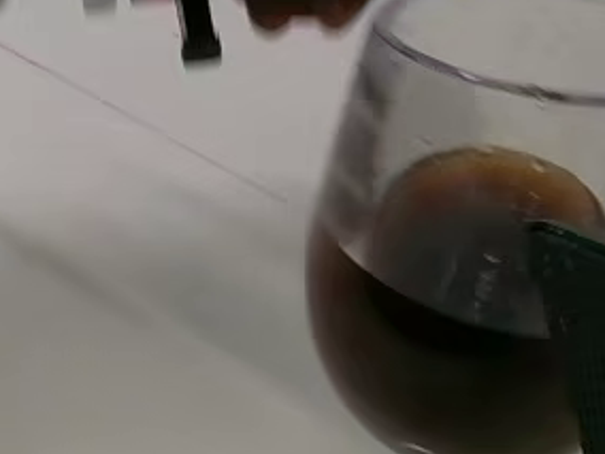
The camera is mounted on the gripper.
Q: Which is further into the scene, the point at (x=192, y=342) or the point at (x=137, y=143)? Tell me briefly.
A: The point at (x=137, y=143) sits farther back.
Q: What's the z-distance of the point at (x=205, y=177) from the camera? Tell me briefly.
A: Roughly 45 centimetres.
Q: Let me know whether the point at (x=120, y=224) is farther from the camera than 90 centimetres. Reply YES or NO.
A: NO
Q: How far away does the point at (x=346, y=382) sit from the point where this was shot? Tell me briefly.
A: 18 centimetres.
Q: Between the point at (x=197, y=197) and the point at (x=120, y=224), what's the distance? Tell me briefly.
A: Just about 5 centimetres.
